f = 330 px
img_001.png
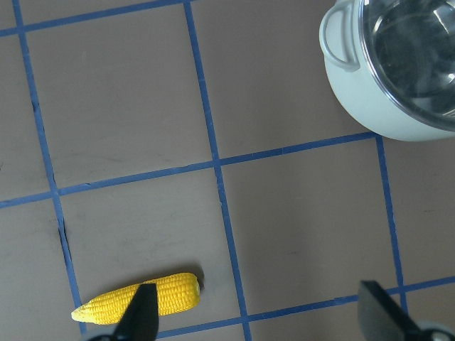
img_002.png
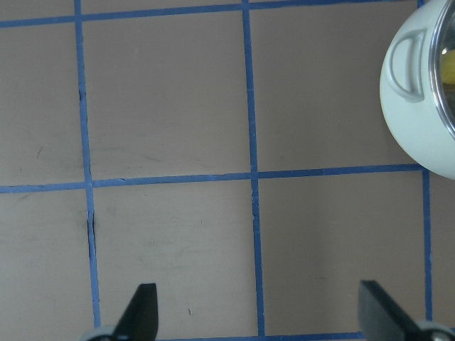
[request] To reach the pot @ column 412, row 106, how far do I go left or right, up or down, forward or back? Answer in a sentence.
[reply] The pot @ column 412, row 106 is 18.9 cm right, 10.8 cm up and 21.1 cm forward.
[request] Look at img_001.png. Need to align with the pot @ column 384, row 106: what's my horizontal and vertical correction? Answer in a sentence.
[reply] Translate 15.8 cm right and 10.8 cm up.
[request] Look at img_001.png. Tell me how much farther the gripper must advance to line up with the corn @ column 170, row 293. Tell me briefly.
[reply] Around 26.9 cm to go.
